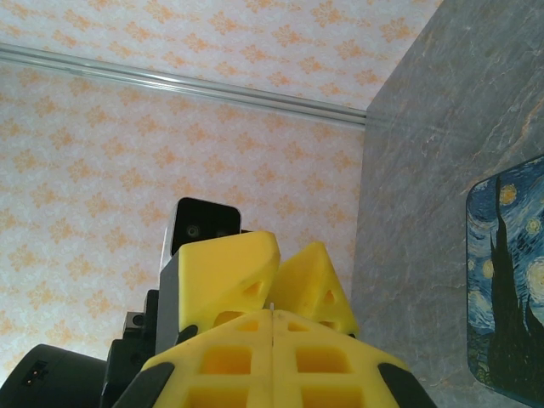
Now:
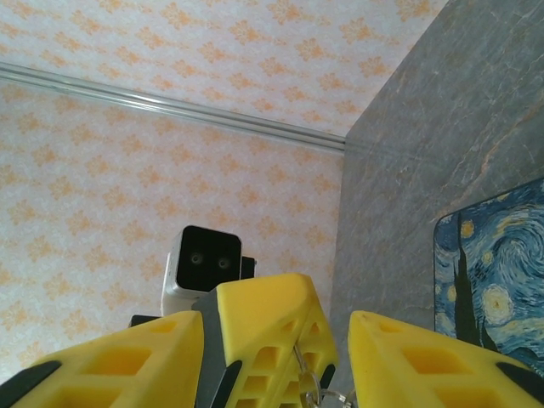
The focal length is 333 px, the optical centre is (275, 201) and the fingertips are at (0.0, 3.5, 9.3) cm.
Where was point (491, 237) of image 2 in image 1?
[539, 202]
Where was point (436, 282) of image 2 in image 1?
[469, 257]
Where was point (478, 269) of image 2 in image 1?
[522, 240]
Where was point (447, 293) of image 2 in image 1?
[482, 269]
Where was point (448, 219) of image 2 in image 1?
[484, 185]
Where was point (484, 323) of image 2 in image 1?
[528, 302]
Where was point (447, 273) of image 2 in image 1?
[482, 246]
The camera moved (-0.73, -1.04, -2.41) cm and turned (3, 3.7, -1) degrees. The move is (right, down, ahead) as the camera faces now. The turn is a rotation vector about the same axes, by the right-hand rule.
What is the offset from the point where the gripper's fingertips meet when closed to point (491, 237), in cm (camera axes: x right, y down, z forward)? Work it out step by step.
In image 1: (539, 202)
Lens distortion: small
Without the rotation = (539, 202) rotated by (-3, -3.7, 1) degrees = (506, 223)
Disparity in x = 506 - 491 = 15 px
Pixels from centre = 506 - 275 = 231 px
Depth = (focal length * move right - pixels from centre * move ahead) / disparity = (333 * (-0.73) - 231 * (-2.41)) / 15 = (-243.09 - (-556.71)) / 15 = 313.62 / 15 = 20.9 cm
Right of the camera = (x - centre x) * depth / focal length = (491 - 275) * 20.9 / 333 = 13.6 cm
Down from the camera = (y - centre y) * depth / focal length = (237 - 201) * 20.9 / 333 = 2.3 cm
Offset = (right, down, depth) - fingertips = (13.6, 2.3, 20.9) - (0.0, 3.5, 9.3) = (13.6, -1.2, 11.6) cm
If I closed now, would that point be between the fingertips? no
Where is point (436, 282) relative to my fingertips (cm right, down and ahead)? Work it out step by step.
In image 1: (469, 257)
Lens distortion: small
Without the rotation = (469, 257) rotated by (-3, -3.7, 1) degrees = (442, 276)
Disparity in x = 442 - 436 = 6 px, too small to triangulate
Depth by eye ≈ 25.4 cm
Right of the camera ≈ 12.4 cm
Down from the camera ≈ 6.3 cm
Offset = (right, down, depth) - fingertips = (12.4, 6.3, 25.4) - (0.0, 3.5, 9.3) = (12.4, 2.8, 16.1) cm
If I closed now, would that point be between the fingertips? no
